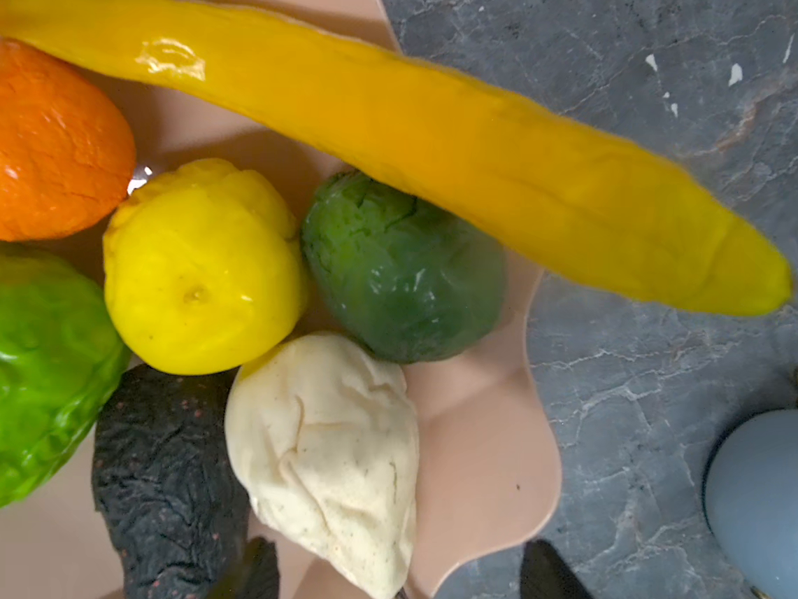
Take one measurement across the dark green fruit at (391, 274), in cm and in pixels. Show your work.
Physical size ~ 6.7 cm
Opposite edges: (301, 234), (499, 322)
Apparent size = sqrt((499 - 301)**2 + (322 - 234)**2) = 217 px
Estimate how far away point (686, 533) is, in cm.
24.8
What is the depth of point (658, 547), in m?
0.246
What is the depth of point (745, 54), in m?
0.240
